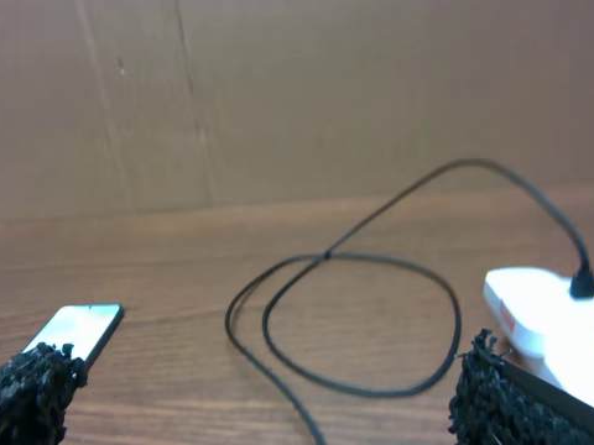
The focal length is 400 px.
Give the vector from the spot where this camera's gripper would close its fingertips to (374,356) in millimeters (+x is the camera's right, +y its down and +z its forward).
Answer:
(70, 77, 243)

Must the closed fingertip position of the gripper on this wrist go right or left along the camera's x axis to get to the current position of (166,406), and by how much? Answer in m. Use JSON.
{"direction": "left", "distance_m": 0.095}

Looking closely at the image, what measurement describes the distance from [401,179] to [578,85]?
254 millimetres

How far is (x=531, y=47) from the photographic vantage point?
0.54 m

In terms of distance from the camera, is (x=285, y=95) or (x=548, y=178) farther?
(x=548, y=178)

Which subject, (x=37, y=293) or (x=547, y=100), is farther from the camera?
(x=547, y=100)

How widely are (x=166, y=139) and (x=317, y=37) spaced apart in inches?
10.49

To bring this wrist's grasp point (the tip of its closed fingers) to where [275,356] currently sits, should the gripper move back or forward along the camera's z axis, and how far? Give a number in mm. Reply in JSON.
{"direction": "forward", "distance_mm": 251}

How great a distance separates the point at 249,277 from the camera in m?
0.46

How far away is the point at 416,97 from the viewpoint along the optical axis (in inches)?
22.38

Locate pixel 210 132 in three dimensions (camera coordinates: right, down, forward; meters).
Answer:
(-0.131, -0.136, 0.599)

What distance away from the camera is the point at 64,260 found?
0.53 meters

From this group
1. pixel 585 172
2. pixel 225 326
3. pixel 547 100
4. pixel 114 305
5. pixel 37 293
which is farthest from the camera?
pixel 585 172

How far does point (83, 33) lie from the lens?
54.5cm

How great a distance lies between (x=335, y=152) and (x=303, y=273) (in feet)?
0.75

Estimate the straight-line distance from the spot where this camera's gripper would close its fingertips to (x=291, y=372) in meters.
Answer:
0.25

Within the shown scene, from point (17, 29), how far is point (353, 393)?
64.9 cm

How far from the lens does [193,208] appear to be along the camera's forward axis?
650mm

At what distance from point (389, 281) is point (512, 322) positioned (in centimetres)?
14.2

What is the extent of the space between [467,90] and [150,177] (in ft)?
1.59

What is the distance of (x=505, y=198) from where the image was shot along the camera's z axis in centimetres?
58.0

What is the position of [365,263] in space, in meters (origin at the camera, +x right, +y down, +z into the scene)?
(0.077, 0.047, 0.462)

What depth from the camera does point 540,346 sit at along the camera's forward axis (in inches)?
11.41

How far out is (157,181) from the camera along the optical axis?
635mm

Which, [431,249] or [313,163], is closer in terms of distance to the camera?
[431,249]

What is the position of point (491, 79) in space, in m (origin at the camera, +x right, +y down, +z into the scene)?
(0.261, -0.192, 0.556)

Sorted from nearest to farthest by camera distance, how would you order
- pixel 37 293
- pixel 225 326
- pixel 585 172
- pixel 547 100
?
pixel 225 326
pixel 37 293
pixel 547 100
pixel 585 172
